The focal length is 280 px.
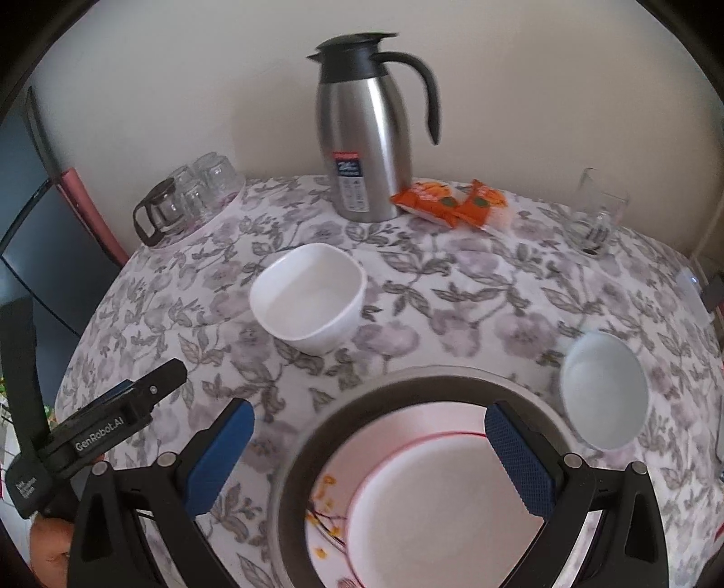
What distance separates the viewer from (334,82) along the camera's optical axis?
23.9cm

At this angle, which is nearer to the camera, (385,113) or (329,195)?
(385,113)

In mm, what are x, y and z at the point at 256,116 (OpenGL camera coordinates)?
(-229, 418, -428)

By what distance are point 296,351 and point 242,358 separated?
0.067 meters

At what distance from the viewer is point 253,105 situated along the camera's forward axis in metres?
0.406

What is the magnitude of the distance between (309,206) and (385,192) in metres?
0.153

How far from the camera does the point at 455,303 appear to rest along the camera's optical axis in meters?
0.296

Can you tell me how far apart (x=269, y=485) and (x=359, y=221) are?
0.358m

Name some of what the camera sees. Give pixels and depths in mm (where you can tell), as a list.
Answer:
- big metal basin (317, 434): 181 mm
- round white bowl (604, 389)
- table (475, 290): 302 mm
- red-rimmed plate (444, 511)

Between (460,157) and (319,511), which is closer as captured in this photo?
(319,511)

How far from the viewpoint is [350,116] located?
27.0 centimetres

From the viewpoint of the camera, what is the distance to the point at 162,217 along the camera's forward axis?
0.446 meters

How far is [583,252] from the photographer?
30.9 cm

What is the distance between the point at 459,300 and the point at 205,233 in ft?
1.525

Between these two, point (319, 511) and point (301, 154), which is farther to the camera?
point (301, 154)

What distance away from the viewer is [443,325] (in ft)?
0.933

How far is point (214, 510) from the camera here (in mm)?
200

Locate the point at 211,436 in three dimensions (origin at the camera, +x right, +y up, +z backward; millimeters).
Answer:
(-53, -40, -78)
